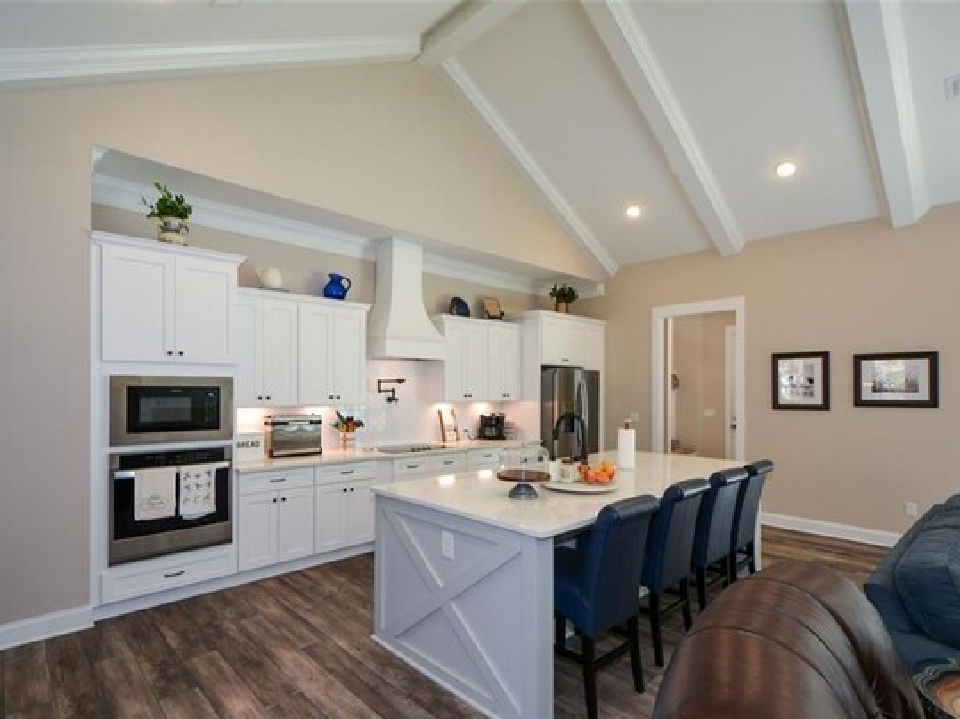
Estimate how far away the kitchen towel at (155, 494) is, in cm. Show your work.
Opposite edges: (155, 468), (155, 520)
Actual span ≈ 34.0 cm
Apparent span = 520 - 468 = 52 px
Focal length ≈ 520 px
Depth = focal length × actual span / apparent span = 520 × 34.0 / 52 = 340.0 cm
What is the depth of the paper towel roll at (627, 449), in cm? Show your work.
Opposite edges: (627, 427), (625, 470)
Actual span ≈ 29.9 cm
Apparent span = √((627 - 625)² + (470 - 427)²) = 43 px
Depth = focal length × actual span / apparent span = 520 × 29.9 / 43 = 361.6 cm
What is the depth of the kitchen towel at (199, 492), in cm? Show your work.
Opposite edges: (197, 465), (196, 519)
Actual span ≈ 37.3 cm
Apparent span = √((197 - 196)² + (519 - 465)²) = 54 px
Depth = focal length × actual span / apparent span = 520 × 37.3 / 54 = 359.2 cm
